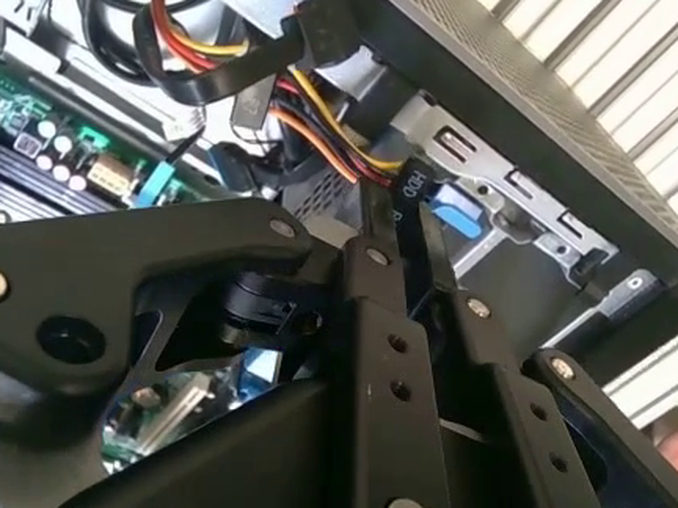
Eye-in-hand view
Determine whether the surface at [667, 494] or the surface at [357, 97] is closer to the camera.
The surface at [667, 494]
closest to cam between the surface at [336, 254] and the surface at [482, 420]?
The surface at [482, 420]
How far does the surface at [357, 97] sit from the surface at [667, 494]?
0.108 m
